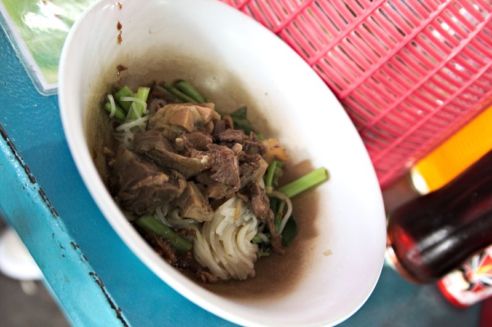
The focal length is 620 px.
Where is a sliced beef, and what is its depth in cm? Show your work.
Pixel: (170, 153)
Edge pixels: (133, 138), (208, 168)
Size in the image = √((208 − 133)² + (168 − 138)²) = 81 px
True size ≈ 3.5 cm
Depth = focal length × true size / size in the image = 620 × 3.5 / 81 = 26.8 cm
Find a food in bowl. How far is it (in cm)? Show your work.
Pixel: (200, 180)
Edge pixels: (110, 93), (281, 254)
Size in the image = √((281 − 110)² + (254 − 93)²) = 235 px
True size ≈ 10.9 cm
Depth = focal length × true size / size in the image = 620 × 10.9 / 235 = 28.8 cm
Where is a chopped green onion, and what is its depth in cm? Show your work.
Pixel: (164, 233)
Edge pixels: (139, 217), (190, 249)
Size in the image = √((190 − 139)² + (249 − 217)²) = 60 px
True size ≈ 2.6 cm
Depth = focal length × true size / size in the image = 620 × 2.6 / 60 = 26.9 cm
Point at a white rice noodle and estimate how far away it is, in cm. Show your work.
Pixel: (228, 242)
Edge pixels: (224, 279), (233, 197)
Size in the image = √((233 − 224)² + (279 − 197)²) = 82 px
True size ≈ 3.8 cm
Depth = focal length × true size / size in the image = 620 × 3.8 / 82 = 28.7 cm
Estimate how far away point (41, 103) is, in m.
0.273
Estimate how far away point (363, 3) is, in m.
0.295
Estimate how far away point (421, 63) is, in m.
0.306
